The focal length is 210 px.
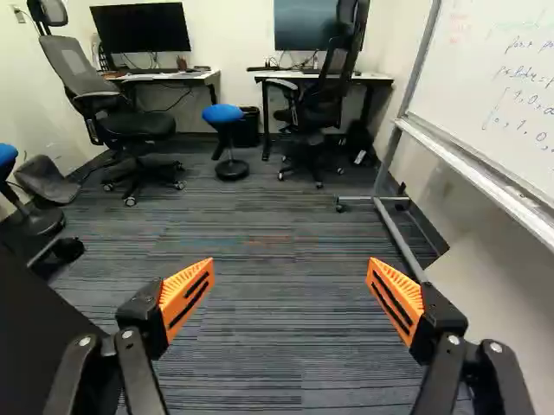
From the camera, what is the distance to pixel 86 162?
2.061 metres

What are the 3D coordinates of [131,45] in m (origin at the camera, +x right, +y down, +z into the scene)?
(-1.440, -1.611, 1.888)

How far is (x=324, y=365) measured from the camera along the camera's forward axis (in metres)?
0.851

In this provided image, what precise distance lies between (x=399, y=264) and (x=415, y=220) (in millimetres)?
468

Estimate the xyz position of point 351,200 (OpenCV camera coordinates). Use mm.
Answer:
(511, -127, 1585)

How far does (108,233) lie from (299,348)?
1.439 meters

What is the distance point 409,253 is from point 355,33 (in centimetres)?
137.3

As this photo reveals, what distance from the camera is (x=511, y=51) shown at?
589 millimetres

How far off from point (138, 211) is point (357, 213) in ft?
5.516

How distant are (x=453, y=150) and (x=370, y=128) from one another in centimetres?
171.7

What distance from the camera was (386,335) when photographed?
941 millimetres

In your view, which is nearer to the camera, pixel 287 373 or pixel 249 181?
pixel 287 373

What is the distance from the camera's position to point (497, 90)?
0.642 m

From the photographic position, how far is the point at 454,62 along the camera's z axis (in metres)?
0.816

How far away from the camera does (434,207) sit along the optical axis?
4.406 feet

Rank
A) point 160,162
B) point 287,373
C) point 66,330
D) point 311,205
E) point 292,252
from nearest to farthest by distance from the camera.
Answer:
point 66,330
point 287,373
point 292,252
point 311,205
point 160,162

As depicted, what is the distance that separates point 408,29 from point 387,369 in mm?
2352

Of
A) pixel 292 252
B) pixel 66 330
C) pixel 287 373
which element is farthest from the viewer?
pixel 292 252

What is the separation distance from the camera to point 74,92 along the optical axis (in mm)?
1228

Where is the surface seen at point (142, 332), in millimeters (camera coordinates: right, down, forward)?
(-75, 61, 108)

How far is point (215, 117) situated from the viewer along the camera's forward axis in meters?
1.561

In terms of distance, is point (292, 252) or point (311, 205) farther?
point (311, 205)

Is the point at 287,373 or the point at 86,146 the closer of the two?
the point at 287,373
